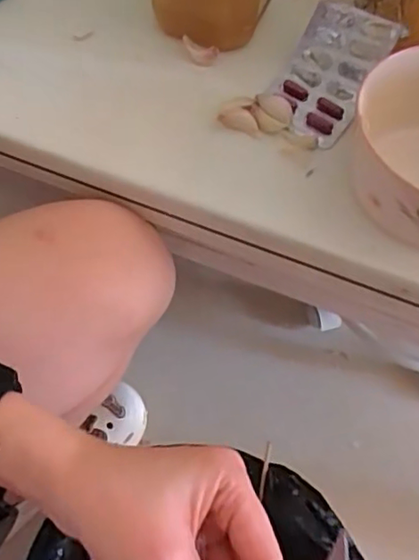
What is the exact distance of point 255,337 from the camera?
820 millimetres

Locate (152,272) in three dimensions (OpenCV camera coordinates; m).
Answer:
(-0.035, -0.005, 0.353)

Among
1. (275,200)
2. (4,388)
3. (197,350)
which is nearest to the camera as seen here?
(4,388)

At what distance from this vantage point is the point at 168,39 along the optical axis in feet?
1.252

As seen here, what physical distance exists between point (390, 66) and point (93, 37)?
20.3cm

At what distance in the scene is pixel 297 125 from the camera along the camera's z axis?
36.4 centimetres

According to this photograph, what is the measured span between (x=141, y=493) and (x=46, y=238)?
0.486ft

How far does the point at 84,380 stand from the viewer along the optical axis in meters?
0.357

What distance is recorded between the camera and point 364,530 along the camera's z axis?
72.0cm

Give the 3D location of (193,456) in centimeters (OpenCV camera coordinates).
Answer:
(-0.8, 7.9, 27.1)

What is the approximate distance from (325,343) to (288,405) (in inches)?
4.06

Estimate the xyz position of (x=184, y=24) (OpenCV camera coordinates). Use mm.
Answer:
(-17, -175, 377)

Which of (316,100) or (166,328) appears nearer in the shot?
(316,100)

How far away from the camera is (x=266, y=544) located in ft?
0.839

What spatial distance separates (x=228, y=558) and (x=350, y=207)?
192 mm

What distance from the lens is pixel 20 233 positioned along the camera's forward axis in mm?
325

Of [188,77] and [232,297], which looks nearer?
[188,77]

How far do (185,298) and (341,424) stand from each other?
26.0 centimetres

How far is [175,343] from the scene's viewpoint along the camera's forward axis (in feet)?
2.646

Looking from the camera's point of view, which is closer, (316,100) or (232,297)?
(316,100)

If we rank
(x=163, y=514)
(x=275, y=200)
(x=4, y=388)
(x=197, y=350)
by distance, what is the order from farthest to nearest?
(x=197, y=350), (x=275, y=200), (x=4, y=388), (x=163, y=514)

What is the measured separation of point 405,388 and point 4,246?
0.624 m

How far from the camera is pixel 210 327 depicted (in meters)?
0.818
